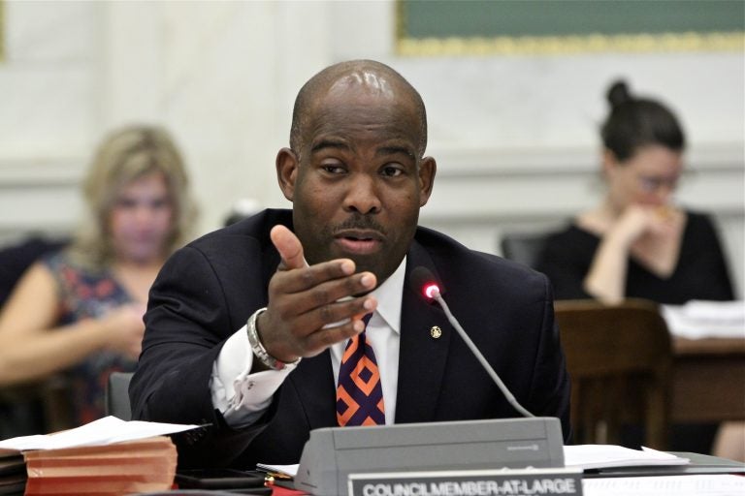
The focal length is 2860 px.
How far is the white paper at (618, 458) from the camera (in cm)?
438.3
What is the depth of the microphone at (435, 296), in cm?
446.5
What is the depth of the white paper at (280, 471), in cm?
435.9
